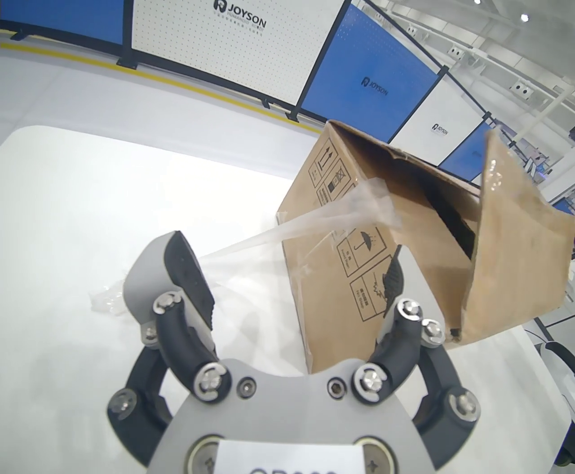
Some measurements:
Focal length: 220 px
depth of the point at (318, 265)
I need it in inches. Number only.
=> 9.0
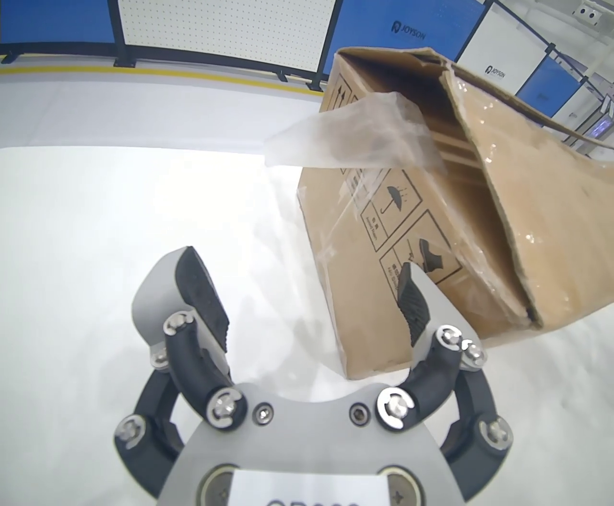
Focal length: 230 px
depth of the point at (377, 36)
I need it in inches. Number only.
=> 74.6
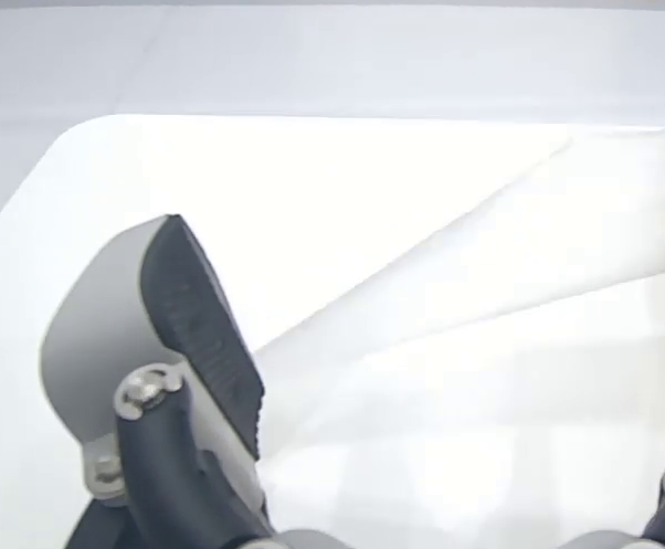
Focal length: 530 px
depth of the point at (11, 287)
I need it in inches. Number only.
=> 11.4
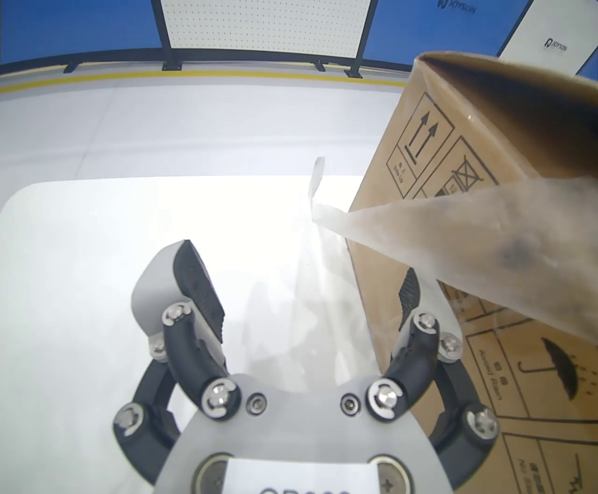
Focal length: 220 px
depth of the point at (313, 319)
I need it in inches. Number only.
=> 7.8
